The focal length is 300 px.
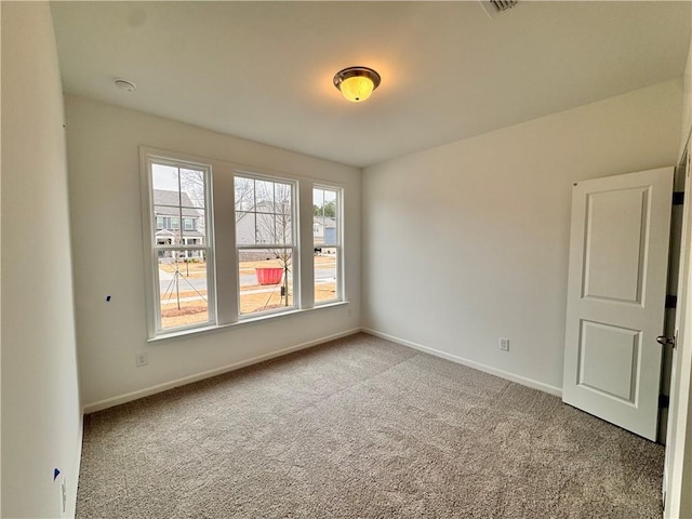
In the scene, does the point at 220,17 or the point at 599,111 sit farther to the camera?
the point at 599,111

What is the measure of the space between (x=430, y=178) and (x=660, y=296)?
2.31 metres

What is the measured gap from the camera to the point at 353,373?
10.5 ft

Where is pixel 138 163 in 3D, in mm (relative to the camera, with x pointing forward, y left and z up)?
(2623, 1833, 847)

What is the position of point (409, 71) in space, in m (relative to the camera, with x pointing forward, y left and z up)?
(2.01, -0.43, 1.27)

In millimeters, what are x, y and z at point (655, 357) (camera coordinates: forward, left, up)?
(2096, -2191, -692)

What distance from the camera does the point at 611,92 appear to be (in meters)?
2.27

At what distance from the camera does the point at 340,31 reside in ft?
5.39

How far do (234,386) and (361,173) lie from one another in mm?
3297

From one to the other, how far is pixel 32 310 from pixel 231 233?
2.31 metres

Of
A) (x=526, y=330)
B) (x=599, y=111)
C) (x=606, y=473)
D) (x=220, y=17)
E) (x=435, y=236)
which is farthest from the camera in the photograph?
(x=435, y=236)

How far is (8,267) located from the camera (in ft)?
2.54

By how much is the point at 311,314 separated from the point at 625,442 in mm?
3139

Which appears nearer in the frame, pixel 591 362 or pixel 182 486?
pixel 182 486

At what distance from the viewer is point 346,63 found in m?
1.92

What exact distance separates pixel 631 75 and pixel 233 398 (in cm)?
397

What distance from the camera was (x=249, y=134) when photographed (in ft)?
10.3

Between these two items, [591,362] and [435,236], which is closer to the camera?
[591,362]

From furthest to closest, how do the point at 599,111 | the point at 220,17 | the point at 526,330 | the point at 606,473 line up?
the point at 526,330 → the point at 599,111 → the point at 606,473 → the point at 220,17

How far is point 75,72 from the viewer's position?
2.01 meters

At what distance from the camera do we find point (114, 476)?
5.89ft

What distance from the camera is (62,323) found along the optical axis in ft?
5.08

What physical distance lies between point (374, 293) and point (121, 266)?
3057mm
